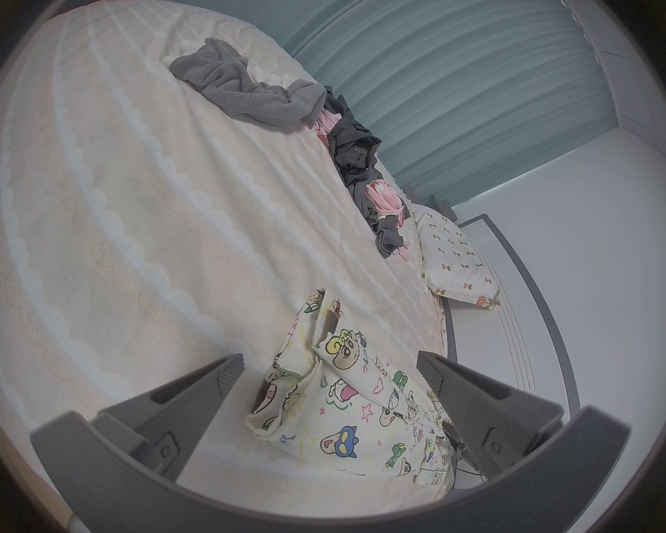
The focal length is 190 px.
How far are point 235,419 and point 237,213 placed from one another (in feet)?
0.61

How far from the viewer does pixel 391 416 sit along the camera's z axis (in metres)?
0.22

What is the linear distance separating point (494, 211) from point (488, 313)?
0.80m

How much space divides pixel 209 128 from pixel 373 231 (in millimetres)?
371

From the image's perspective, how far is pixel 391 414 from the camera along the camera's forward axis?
0.22 m

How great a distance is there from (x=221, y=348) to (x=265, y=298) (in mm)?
61

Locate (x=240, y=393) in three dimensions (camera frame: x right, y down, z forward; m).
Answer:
(-0.071, 0.099, 0.118)

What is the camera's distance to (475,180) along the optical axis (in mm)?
1212

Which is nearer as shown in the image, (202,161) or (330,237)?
(202,161)

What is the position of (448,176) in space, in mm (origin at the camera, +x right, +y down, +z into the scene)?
(932, -722, 1270)

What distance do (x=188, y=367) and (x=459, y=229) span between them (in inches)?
52.06

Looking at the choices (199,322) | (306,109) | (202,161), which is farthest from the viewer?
(306,109)

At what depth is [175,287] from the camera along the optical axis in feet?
0.38

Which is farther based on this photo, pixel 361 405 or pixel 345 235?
pixel 345 235

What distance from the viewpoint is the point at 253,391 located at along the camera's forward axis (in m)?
0.13

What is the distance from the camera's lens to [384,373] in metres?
0.23

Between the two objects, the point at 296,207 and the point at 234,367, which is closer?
the point at 234,367

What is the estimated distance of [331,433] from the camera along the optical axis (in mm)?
150

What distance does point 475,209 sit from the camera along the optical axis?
3.792 feet

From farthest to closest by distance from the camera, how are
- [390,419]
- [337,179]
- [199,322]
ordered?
[337,179], [390,419], [199,322]

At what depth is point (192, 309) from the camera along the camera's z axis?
12.1 cm

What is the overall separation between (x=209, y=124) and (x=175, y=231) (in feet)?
0.53

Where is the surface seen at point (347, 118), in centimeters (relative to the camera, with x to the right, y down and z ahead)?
(3.8, -37.9, 40.0)
